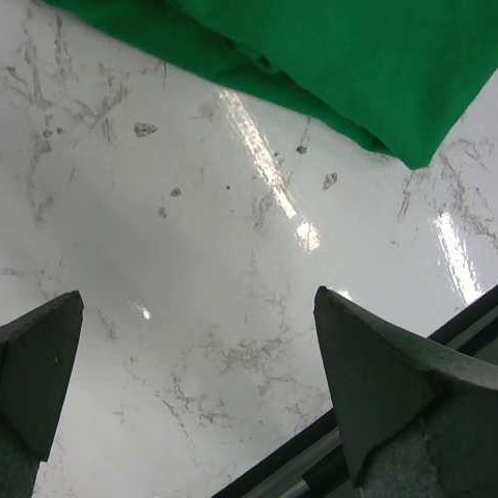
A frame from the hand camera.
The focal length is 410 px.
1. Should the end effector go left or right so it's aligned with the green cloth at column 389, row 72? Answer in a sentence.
With the gripper as reference, the green cloth at column 389, row 72 sits to the right.
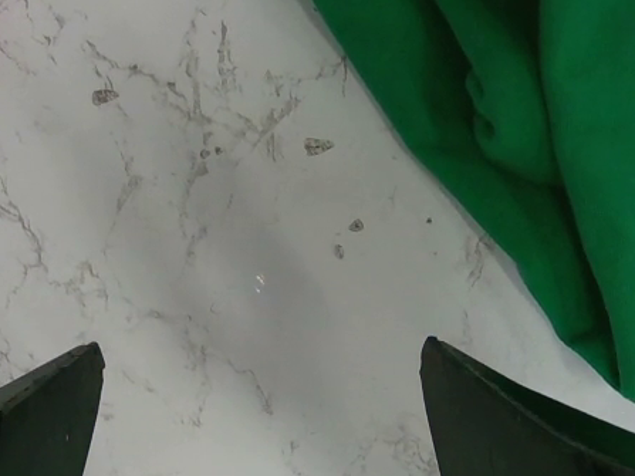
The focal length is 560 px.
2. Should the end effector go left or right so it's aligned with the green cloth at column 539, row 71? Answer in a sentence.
With the gripper as reference, the green cloth at column 539, row 71 sits to the right.
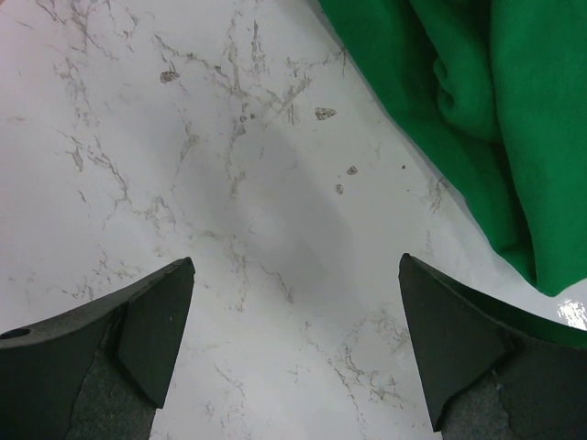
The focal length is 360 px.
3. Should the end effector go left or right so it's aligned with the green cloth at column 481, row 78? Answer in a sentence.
With the gripper as reference, the green cloth at column 481, row 78 sits to the right.
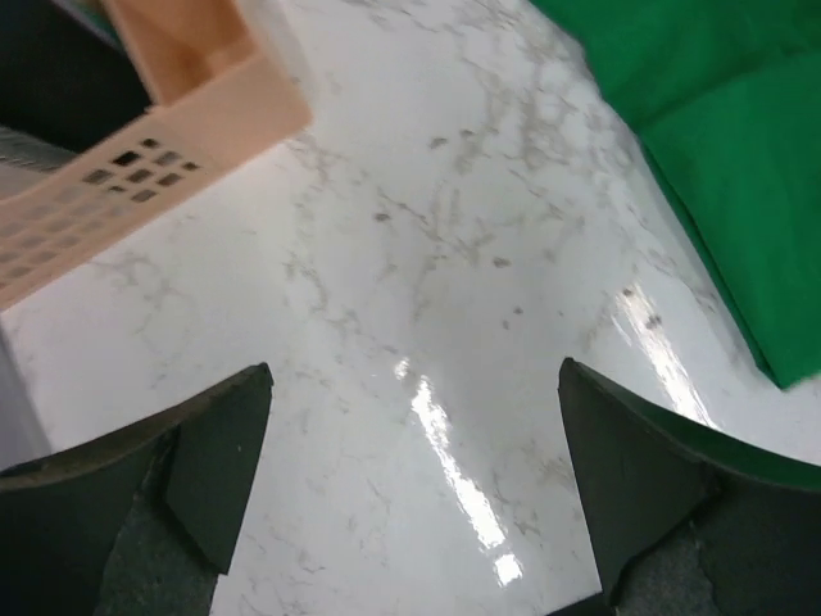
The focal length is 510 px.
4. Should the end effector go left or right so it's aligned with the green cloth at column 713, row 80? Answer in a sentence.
With the gripper as reference, the green cloth at column 713, row 80 sits to the right.
